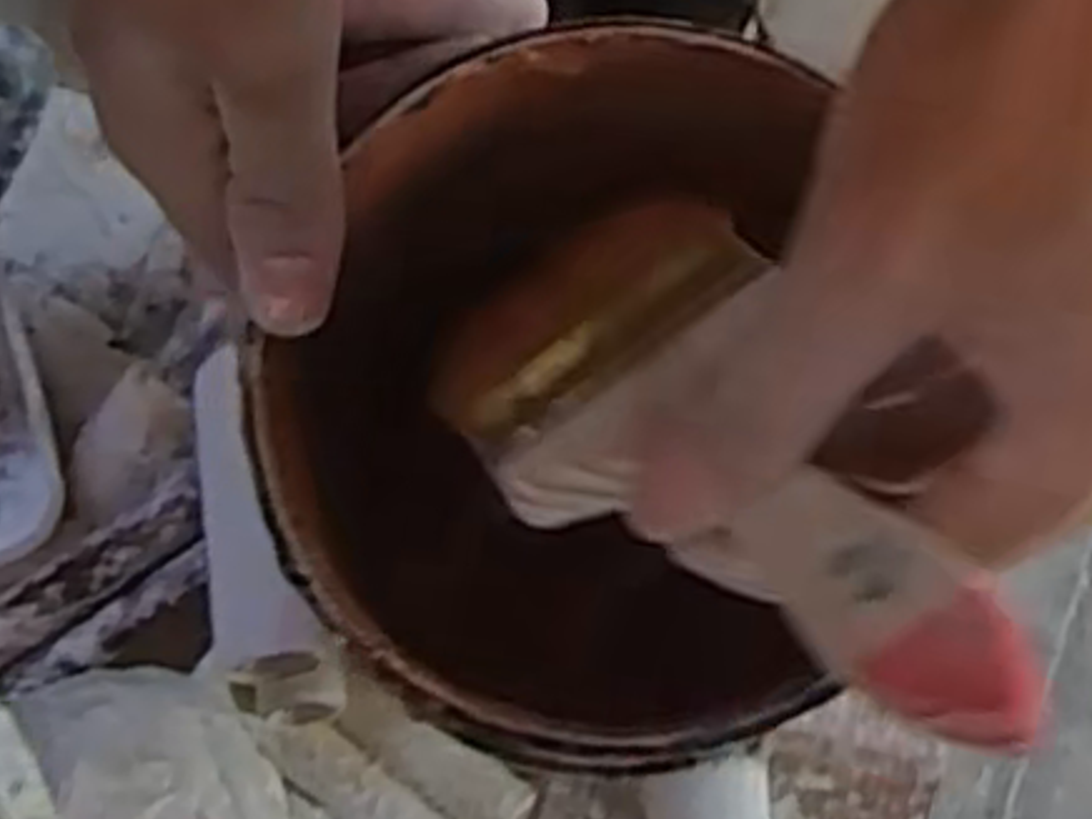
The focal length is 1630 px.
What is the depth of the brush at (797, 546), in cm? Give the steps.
Edge pixels: (434, 367), (1044, 686)
Actual size across the view ≈ 12.3 cm
Size in pixels = √((1044 − 434)² + (686 − 367)²) = 688 px
Depth = focal length × actual size ÷ size in pixels = 1630 × 12.3 ÷ 688 = 29.1 cm
